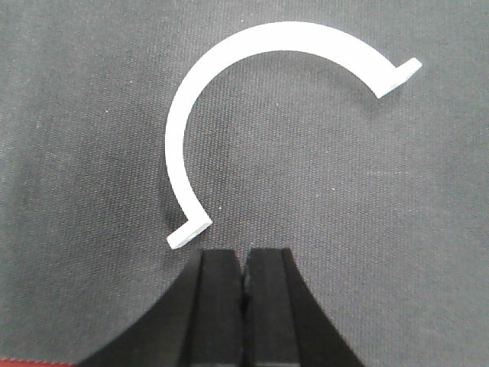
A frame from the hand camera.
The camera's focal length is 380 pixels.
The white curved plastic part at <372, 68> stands 2.4 cm high.
